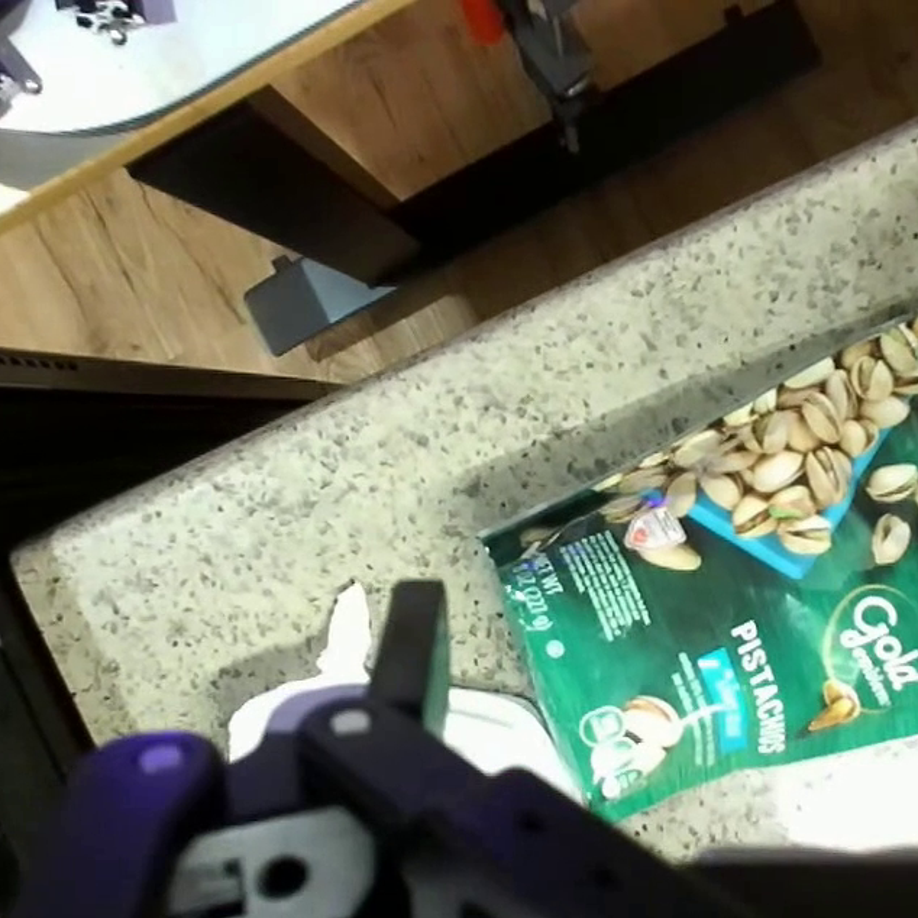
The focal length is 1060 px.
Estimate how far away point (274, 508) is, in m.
0.40
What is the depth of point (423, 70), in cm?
115.6
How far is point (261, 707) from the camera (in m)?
0.39
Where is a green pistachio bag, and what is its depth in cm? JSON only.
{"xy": [763, 595], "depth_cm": 34.8}
